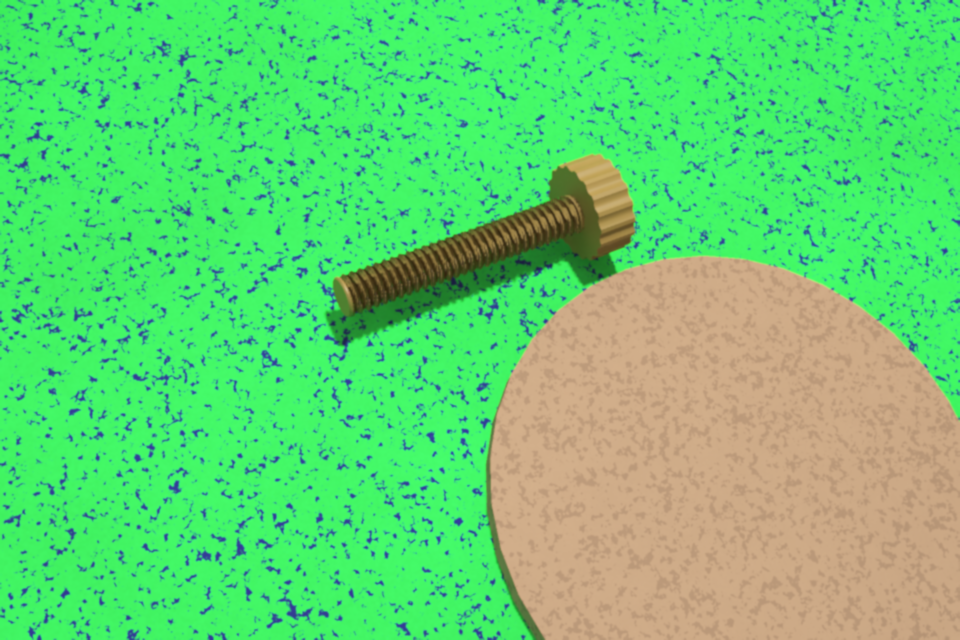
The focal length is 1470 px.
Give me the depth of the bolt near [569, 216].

Roughly 10.9 inches.

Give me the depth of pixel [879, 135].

Roughly 12.5 inches.

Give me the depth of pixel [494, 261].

Roughly 10.8 inches.

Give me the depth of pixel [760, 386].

Roughly 11.1 inches.

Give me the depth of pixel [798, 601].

Roughly 10.4 inches.

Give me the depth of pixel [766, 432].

Roughly 10.9 inches.

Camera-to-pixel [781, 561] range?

Roughly 10.5 inches.

